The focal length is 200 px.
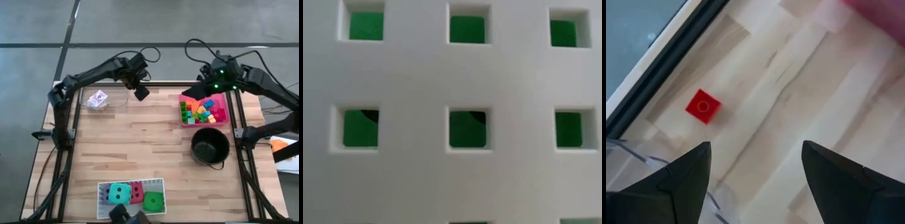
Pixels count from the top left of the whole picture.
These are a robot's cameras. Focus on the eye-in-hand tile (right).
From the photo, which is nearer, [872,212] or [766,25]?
[872,212]

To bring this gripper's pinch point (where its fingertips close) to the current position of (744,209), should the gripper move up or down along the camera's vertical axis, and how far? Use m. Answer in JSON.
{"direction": "down", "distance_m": 0.107}

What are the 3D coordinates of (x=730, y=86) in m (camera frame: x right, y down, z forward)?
(-0.033, -0.033, 0.261)

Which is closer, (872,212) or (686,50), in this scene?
(872,212)

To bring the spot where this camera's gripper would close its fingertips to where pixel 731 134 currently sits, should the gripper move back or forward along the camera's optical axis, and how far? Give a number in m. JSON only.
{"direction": "forward", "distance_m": 0.150}

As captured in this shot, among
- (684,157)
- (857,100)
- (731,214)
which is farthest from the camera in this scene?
(857,100)

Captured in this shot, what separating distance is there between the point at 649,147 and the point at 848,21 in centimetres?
31.1

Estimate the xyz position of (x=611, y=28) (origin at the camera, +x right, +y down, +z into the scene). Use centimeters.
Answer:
(-18.9, -11.0, 24.9)

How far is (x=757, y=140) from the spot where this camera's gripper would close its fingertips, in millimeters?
155

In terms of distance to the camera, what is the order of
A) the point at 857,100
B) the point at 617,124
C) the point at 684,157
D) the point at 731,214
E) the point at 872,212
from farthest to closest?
1. the point at 857,100
2. the point at 731,214
3. the point at 617,124
4. the point at 684,157
5. the point at 872,212

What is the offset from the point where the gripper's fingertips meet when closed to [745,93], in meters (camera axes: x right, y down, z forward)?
(-0.015, -0.045, 0.153)

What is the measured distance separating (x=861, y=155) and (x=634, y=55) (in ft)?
1.070

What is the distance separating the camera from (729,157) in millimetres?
259

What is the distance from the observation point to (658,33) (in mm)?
246

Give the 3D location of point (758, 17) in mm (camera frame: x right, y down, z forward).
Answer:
(4, -125, 267)

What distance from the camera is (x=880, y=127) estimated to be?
284 millimetres

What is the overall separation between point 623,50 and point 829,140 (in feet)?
0.964

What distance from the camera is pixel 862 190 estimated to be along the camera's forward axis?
6.5 cm

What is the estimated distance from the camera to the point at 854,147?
27.9 cm

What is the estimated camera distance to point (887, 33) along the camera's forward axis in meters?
0.284

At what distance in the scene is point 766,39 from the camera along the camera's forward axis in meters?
0.267

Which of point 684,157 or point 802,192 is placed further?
point 802,192

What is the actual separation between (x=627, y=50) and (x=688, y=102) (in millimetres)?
103

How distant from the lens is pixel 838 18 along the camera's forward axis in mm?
279

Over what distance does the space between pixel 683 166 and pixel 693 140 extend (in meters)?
0.191

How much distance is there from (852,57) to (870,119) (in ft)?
0.282

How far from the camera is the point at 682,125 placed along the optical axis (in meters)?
0.253
